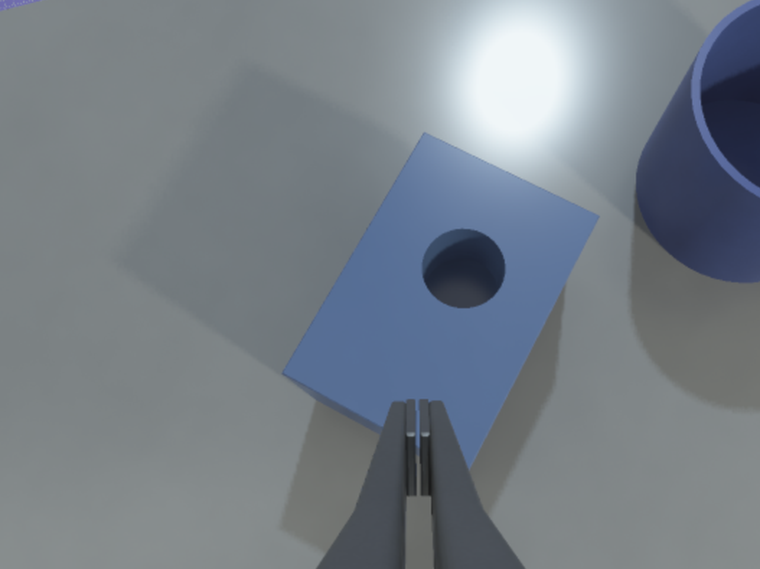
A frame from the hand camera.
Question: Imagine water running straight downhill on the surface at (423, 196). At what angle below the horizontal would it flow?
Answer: 0 deg

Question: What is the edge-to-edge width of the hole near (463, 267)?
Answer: 3.1 centimeters

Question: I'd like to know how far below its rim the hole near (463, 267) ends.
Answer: 3.4 centimeters

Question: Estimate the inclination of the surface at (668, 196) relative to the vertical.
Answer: 0 deg

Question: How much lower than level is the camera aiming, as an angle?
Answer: 72 deg

